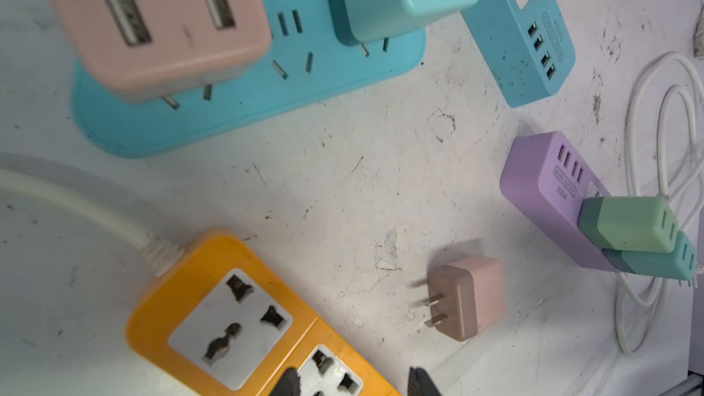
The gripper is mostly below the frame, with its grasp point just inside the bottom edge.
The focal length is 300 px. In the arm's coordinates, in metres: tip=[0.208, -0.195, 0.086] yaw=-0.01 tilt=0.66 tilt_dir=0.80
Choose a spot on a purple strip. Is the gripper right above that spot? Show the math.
Purple strip: at (546, 187)
Spot straight below the gripper: (310, 341)
Gap right in the picture ≈ 0.176 m
Gap up in the picture ≈ 0.070 m
Picture right, in the arm's axes = (cos(yaw), sin(yaw)) = (cos(-0.01), sin(-0.01)) = (1.000, -0.010)
Picture up, in the arm's axes = (-sin(yaw), cos(yaw)) = (0.010, 1.000)
Move = gap right * picture right + gap up * picture up = 0.176 * (1.000, -0.010) + 0.070 * (0.010, 1.000) = (0.177, 0.068) m
Goal = tip + move = (0.208, -0.195) + (0.177, 0.068) = (0.385, -0.127) m
Length of the move = sqrt(0.177^2 + 0.068^2) = 0.190 m
Lined up (within 0.02 m)? 0.190 >= 0.02, so no
